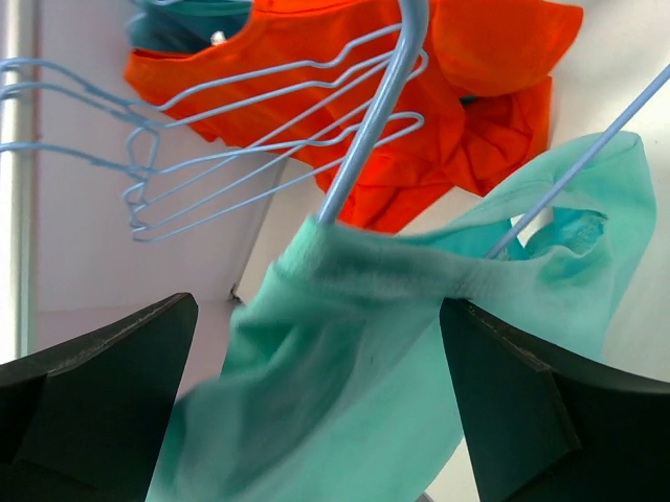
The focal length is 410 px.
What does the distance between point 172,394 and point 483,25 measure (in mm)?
356

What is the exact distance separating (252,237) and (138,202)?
254 mm

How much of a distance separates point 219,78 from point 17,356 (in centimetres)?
32.6

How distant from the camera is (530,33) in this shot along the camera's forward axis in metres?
0.35

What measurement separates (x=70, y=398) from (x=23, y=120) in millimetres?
269

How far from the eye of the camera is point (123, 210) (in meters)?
0.64

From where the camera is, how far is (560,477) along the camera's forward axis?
7.6 centimetres

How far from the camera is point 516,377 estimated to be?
0.09 meters

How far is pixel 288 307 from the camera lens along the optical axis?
0.280 feet

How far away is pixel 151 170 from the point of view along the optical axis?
63.6 centimetres

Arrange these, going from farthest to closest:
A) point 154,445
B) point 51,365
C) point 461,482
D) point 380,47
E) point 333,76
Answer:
point 461,482 > point 333,76 > point 380,47 > point 154,445 > point 51,365

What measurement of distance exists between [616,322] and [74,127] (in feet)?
2.29

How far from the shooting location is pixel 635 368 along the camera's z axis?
16.54 inches

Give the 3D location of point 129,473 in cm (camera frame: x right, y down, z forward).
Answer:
(-5.2, 5.6, 10.4)

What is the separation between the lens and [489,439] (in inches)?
4.22

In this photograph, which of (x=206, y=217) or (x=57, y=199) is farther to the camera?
(x=206, y=217)

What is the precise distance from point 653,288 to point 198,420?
1.537 feet

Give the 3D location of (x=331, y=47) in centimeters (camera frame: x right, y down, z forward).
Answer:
(0.1, -18.6, 36.1)

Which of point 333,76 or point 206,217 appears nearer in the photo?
point 333,76

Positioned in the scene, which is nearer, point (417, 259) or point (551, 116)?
point (417, 259)

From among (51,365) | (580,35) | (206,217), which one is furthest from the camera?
(206,217)

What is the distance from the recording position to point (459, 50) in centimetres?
35.3

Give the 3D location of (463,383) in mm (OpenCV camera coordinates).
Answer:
(41, 39, 127)
